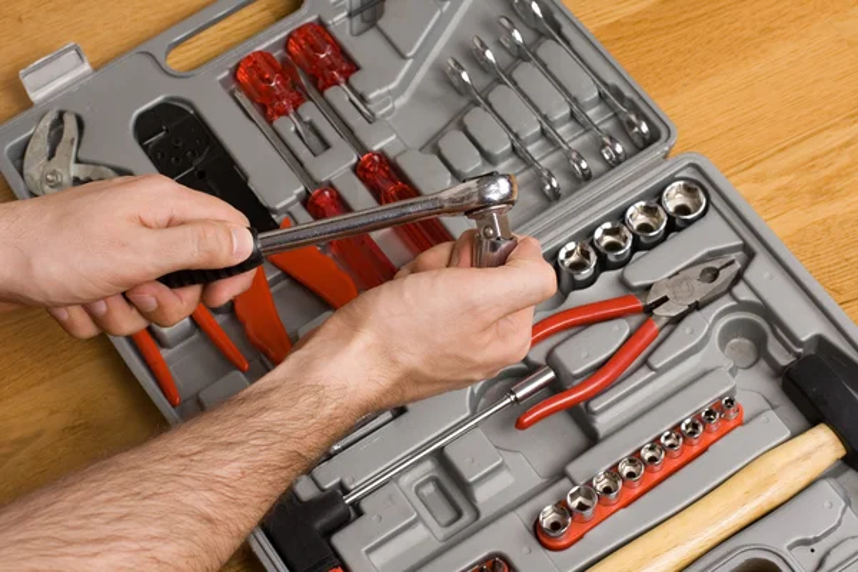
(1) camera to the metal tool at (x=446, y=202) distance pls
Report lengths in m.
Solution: Around 0.988 m
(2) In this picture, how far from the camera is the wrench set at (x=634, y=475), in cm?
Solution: Around 109.1 cm
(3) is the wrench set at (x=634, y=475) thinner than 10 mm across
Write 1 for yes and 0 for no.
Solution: 0
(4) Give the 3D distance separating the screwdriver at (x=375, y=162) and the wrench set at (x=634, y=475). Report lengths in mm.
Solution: Around 265 mm
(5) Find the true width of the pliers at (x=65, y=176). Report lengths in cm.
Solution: Around 5.4 cm
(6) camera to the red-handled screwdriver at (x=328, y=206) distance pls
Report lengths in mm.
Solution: Around 1184 mm
